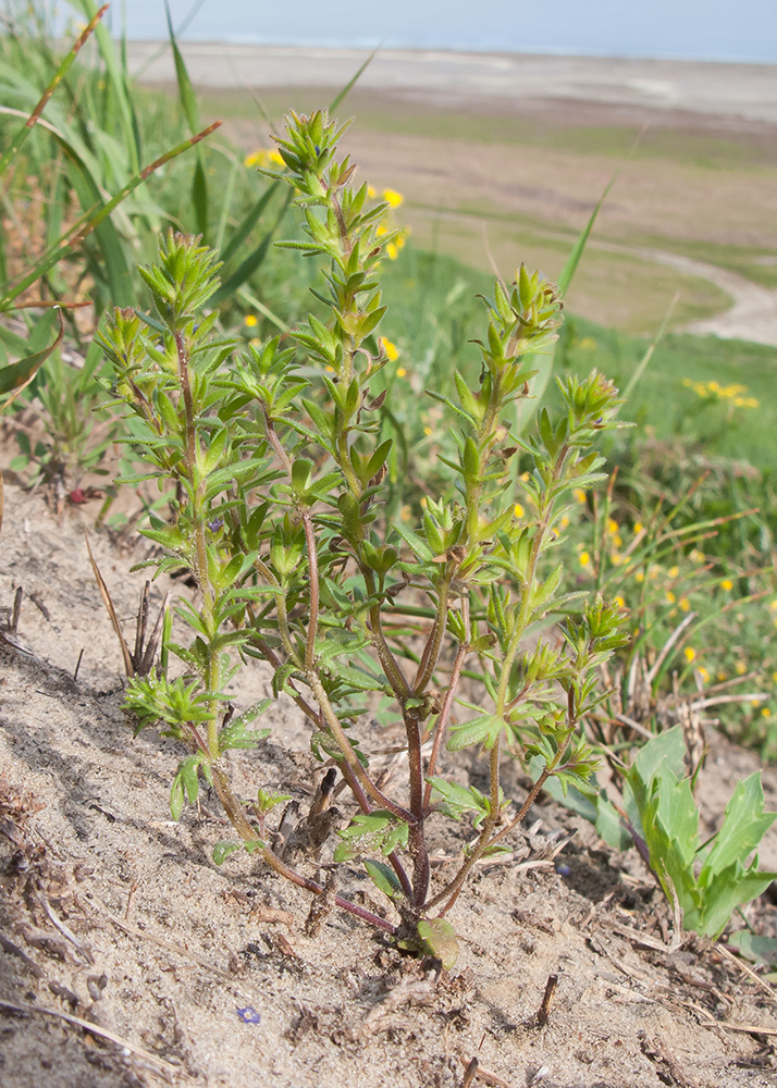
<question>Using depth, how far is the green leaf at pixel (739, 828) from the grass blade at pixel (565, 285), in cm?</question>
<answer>My estimate is 10.8 centimeters.</answer>
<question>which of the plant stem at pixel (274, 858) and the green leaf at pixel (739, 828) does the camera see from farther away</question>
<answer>That would be the green leaf.</answer>
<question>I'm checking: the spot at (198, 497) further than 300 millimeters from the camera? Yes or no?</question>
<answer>No.</answer>
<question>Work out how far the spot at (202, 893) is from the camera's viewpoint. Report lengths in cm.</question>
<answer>The camera is 17.7 centimeters from the spot at (202, 893).</answer>
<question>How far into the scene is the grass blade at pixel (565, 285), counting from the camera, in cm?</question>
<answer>The grass blade at pixel (565, 285) sits about 24.4 centimeters away.</answer>
